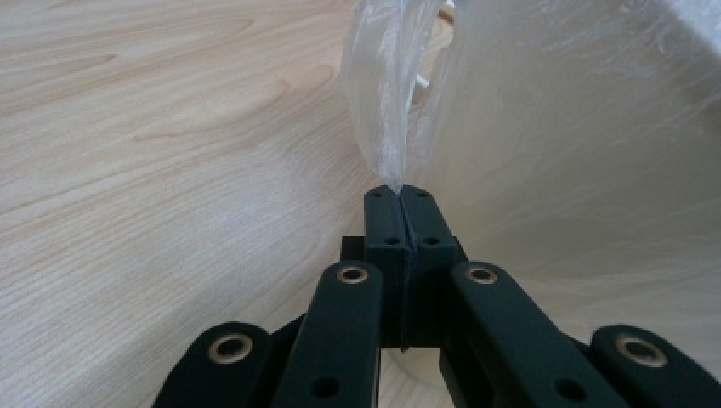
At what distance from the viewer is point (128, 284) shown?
14.2 centimetres

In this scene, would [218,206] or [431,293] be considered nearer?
[431,293]

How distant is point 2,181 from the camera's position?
0.482ft

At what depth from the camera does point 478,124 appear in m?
0.159

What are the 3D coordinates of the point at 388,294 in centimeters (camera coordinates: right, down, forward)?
(0.6, 2.0, 8.1)

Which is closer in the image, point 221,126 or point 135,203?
point 135,203

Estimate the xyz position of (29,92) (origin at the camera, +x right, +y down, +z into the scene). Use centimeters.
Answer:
(-15.6, -5.3, 17.3)

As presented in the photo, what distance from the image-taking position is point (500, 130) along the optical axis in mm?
159

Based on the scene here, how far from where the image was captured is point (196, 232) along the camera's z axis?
0.533 feet

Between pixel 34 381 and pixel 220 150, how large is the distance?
0.382ft

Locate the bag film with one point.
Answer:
(386, 109)

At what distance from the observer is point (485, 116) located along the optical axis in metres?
0.160

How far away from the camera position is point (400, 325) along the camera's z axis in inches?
3.23

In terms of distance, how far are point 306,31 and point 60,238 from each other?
214mm

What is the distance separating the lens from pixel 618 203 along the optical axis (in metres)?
0.158

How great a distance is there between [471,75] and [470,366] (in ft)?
0.428

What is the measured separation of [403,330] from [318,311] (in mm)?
27

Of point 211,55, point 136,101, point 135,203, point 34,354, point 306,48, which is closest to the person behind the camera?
point 34,354
